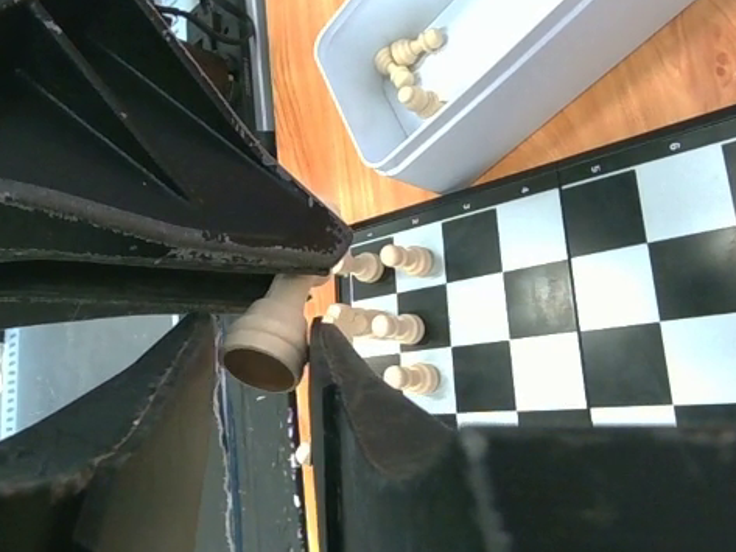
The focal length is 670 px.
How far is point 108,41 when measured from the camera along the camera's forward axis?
0.135m

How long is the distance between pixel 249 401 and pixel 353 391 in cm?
37.4

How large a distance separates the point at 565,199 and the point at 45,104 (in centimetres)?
23.6

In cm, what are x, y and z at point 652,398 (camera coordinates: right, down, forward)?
(10.8, 4.7, 27.2)

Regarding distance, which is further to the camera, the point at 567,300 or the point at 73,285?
the point at 567,300

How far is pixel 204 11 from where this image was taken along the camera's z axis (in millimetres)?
525

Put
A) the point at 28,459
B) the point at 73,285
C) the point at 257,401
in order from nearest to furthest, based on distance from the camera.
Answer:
the point at 28,459 < the point at 73,285 < the point at 257,401

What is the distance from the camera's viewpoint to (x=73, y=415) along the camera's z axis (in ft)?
0.279

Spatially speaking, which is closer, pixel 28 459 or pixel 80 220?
pixel 28 459

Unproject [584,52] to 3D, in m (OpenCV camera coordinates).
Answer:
(0.091, -0.096, 0.294)

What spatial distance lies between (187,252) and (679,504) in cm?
10.5

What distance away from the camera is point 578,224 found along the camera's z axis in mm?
300

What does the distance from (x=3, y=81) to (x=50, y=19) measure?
0.015 meters

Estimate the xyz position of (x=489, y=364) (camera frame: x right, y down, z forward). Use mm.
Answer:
(55, 41, 320)

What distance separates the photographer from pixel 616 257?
0.287m

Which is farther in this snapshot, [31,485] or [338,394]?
[338,394]

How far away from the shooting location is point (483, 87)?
292mm

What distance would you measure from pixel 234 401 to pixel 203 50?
25.9 cm

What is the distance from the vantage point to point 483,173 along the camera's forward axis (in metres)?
0.354

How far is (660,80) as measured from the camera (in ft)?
0.984

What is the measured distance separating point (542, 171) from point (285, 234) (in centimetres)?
20.6

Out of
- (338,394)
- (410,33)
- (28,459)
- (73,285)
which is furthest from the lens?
(410,33)

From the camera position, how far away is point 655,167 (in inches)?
11.08
